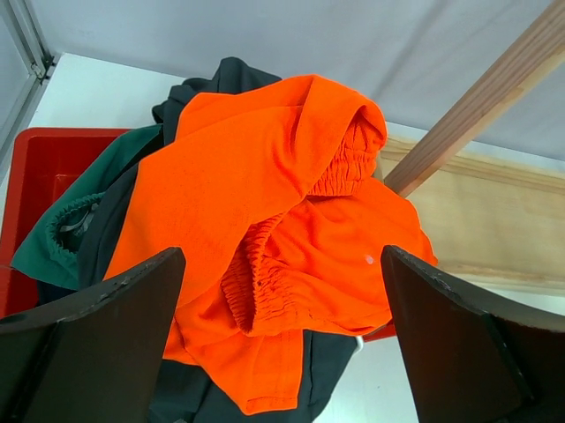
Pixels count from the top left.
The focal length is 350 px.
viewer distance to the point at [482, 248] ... 22.6 inches.
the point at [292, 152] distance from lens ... 11.1 inches.
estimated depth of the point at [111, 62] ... 22.1 inches.
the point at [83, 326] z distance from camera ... 3.0 inches.
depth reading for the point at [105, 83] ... 21.2 inches.
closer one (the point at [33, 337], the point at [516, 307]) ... The point at [33, 337].
